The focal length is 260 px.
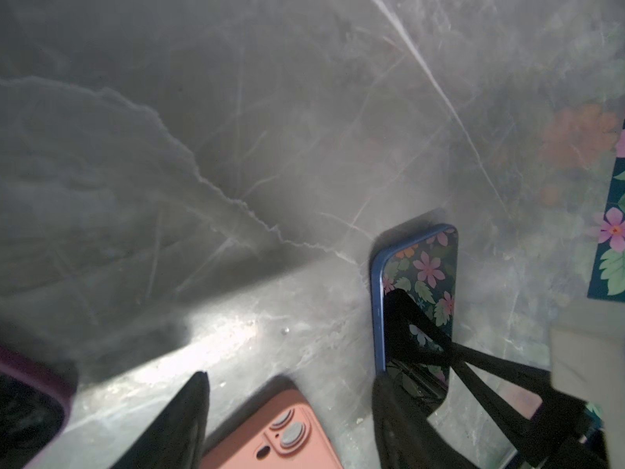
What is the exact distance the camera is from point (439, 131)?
0.549 ft

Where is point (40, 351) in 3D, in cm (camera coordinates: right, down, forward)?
(-9.0, 3.6, 7.8)

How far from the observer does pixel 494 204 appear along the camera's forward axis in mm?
222

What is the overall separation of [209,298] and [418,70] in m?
0.154

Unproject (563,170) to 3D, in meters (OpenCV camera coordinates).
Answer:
(0.252, -0.060, 0.284)

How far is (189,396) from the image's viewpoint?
75 mm

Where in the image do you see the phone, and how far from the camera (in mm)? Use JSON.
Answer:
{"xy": [427, 260], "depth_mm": 179}

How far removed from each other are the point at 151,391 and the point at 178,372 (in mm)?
11

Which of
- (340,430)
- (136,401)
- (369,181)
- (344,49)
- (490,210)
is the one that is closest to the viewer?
(136,401)

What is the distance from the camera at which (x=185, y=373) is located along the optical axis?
0.348ft

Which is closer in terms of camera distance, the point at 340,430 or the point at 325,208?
the point at 325,208

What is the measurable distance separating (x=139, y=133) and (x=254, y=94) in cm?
4.4

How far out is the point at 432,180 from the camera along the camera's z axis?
0.567 feet

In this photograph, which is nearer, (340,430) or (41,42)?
(41,42)

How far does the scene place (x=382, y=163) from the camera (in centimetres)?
14.6

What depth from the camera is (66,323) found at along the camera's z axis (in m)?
0.081

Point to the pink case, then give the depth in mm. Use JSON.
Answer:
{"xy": [285, 438], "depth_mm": 145}

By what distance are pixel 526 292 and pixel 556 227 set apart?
7.5 cm

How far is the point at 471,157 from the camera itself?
0.628 ft
